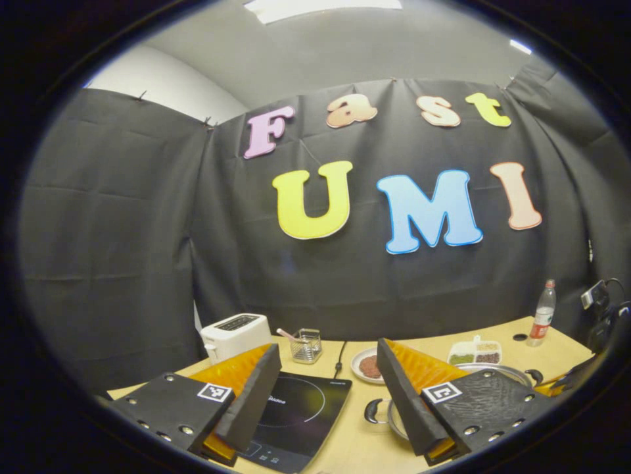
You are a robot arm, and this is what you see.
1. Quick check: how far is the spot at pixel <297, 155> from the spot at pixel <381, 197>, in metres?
0.445m
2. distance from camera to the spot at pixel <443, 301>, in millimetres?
627mm
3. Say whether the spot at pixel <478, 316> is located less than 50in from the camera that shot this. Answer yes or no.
yes
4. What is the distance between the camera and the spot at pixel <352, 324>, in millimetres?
736mm
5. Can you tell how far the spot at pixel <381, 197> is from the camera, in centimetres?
74.5cm
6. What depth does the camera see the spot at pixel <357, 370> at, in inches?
18.5in
